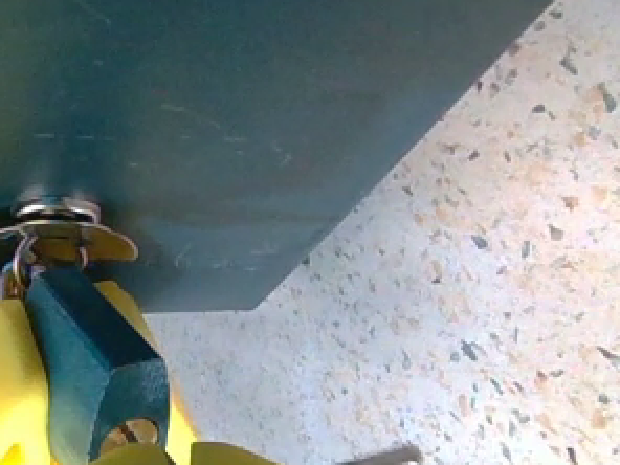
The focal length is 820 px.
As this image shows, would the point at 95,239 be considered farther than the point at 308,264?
No

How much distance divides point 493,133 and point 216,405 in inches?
9.32

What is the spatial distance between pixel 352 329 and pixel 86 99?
0.537 ft

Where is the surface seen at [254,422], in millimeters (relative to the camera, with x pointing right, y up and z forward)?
(-22, -73, 323)

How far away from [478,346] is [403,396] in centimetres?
4.1

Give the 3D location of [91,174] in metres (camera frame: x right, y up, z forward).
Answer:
(-0.024, 0.006, 0.089)

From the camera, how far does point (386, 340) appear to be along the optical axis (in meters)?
0.214

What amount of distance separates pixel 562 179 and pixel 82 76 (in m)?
0.099

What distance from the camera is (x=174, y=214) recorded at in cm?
10.8

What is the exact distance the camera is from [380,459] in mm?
233

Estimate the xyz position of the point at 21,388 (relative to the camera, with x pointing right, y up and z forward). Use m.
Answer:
(-0.038, -0.021, 0.104)

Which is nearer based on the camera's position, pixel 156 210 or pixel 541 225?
pixel 156 210

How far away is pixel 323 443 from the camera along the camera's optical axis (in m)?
0.266

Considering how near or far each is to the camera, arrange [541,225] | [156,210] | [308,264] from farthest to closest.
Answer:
[308,264] → [541,225] → [156,210]

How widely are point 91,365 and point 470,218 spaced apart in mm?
95

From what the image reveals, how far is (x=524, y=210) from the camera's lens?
0.156m

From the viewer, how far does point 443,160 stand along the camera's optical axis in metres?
0.173

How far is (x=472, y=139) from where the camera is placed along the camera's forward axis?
0.163m

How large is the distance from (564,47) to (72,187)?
0.084 m

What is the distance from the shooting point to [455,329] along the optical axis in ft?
0.608

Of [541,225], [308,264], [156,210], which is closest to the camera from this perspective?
[156,210]

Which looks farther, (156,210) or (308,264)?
(308,264)

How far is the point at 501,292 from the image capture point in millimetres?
168
